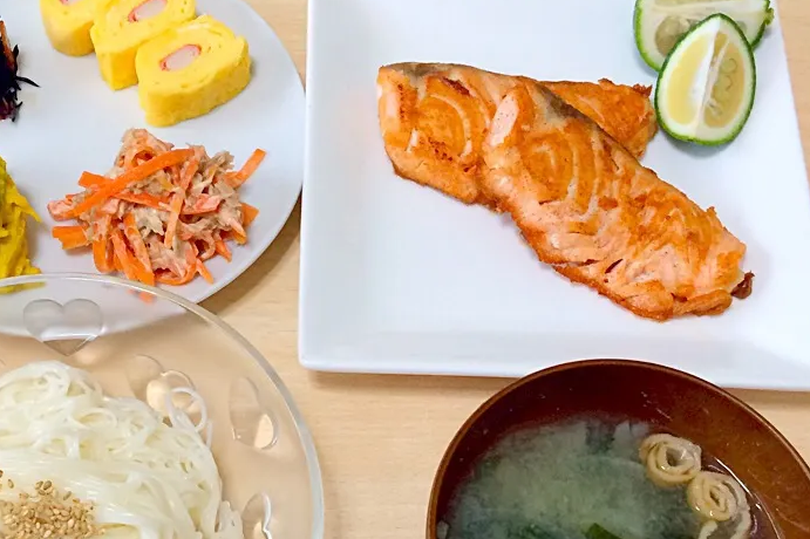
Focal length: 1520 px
1. Please work out how wide the grilled salmon fillet at [558, 186] is. Tell me briefly.
Probably around 1.8 inches.
2. What is the real-world size of the grilled salmon fillet at [558, 186] at its longest? Tell me briefly.
It's about 5.6 inches long.
3. Estimate the camera's range to the white square plate at [474, 254]. Tell me briefly.
20.1 inches from the camera.
